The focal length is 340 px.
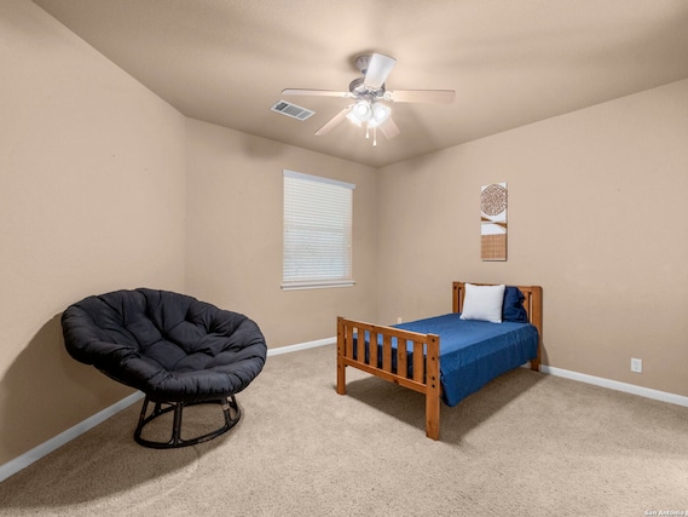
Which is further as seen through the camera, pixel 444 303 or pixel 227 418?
pixel 444 303

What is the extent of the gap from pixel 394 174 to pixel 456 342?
291 cm

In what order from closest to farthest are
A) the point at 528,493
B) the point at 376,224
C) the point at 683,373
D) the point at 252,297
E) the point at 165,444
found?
the point at 528,493 < the point at 165,444 < the point at 683,373 < the point at 252,297 < the point at 376,224

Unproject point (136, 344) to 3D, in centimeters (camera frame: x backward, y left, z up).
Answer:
(-218, 129, -54)

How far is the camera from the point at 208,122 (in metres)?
3.48

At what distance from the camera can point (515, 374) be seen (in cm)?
316

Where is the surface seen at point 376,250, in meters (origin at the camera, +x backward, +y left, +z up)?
(-4.98, -0.50, 0.13)

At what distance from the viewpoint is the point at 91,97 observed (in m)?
2.29

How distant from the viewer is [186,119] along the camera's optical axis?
3371mm

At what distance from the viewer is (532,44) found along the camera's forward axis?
81.5 inches

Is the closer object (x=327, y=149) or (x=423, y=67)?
(x=423, y=67)

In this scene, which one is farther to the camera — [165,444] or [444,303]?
[444,303]

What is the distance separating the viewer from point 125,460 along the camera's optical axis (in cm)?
191

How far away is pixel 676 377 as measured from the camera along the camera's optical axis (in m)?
2.45

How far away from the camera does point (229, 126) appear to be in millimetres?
3569

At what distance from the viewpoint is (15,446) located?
1836 mm

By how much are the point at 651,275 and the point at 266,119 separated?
3616mm

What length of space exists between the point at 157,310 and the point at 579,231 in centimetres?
355

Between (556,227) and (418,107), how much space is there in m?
1.72

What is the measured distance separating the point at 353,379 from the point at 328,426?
89 centimetres

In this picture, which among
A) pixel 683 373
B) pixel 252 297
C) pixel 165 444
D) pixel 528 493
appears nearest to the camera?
pixel 528 493

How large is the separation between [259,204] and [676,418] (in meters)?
4.01

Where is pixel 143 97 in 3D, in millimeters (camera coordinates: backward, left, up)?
(-2762, 1578, 1273)
